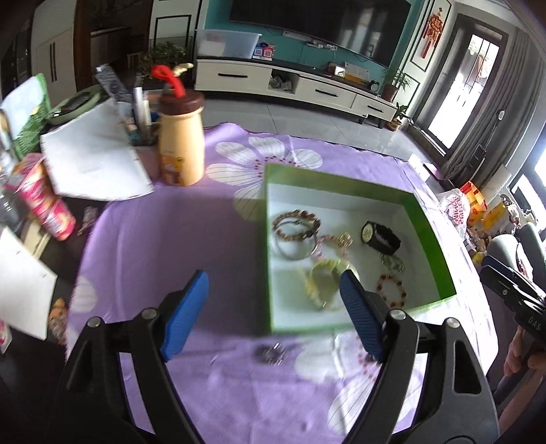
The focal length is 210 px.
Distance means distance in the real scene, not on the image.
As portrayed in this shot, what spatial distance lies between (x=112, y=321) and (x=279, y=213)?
0.269m

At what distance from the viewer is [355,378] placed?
0.592ft

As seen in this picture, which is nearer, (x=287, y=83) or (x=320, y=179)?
(x=320, y=179)

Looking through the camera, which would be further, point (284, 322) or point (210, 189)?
point (210, 189)

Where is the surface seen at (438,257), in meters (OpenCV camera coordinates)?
(0.258, 0.064, 0.248)

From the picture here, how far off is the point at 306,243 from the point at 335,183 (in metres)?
0.098

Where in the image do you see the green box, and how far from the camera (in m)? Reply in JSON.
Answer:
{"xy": [270, 273], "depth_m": 0.174}

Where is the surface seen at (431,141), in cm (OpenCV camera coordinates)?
(209.2, -98.9, 205.3)

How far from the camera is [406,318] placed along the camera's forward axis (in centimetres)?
6.4

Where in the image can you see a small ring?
[272,354]

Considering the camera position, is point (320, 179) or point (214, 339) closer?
point (214, 339)

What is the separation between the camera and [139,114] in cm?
25.4

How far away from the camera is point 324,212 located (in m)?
0.334

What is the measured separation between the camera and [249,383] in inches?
6.42

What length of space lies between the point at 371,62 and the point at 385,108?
1.745 feet

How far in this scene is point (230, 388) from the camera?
0.156m

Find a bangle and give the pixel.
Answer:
(293,244)

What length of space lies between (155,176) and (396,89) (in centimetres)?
253.9

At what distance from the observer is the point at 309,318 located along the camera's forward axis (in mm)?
223

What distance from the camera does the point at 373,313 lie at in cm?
7.2
